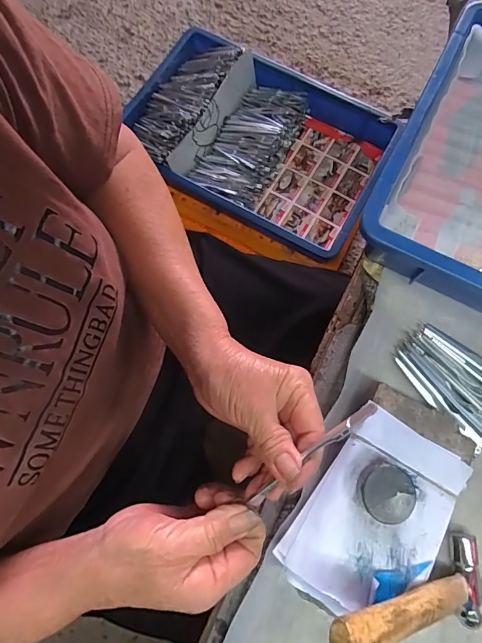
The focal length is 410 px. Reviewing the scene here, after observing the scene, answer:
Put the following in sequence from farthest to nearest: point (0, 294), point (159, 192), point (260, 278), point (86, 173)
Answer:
point (260, 278), point (159, 192), point (86, 173), point (0, 294)

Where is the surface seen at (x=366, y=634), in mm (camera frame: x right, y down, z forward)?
(73, 176, 236)

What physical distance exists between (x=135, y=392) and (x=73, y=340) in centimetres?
10.0

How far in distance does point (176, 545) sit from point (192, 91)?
641 mm

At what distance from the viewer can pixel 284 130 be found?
0.67m

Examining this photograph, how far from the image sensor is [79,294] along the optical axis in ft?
0.85

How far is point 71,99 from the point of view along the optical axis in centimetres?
26.3

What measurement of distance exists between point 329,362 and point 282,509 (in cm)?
12.9

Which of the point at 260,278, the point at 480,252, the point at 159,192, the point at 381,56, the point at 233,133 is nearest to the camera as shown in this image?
the point at 159,192

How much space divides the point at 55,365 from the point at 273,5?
1204mm

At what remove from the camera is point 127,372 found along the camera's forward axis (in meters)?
0.33

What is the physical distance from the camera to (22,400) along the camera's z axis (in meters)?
0.25

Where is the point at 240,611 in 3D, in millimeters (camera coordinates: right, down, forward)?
(2, 215, 321)

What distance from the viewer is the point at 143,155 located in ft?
1.08

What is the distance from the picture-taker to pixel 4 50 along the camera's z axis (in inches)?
8.30

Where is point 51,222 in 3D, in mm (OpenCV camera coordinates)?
(-103, -56, 233)

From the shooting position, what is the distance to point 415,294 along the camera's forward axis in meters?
0.37

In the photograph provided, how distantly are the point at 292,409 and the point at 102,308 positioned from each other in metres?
0.14

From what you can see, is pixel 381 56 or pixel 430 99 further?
pixel 381 56

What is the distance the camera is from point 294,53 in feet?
3.43

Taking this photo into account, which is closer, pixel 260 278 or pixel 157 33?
pixel 260 278

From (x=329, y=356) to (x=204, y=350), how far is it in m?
0.15

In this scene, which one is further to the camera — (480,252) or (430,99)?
(480,252)
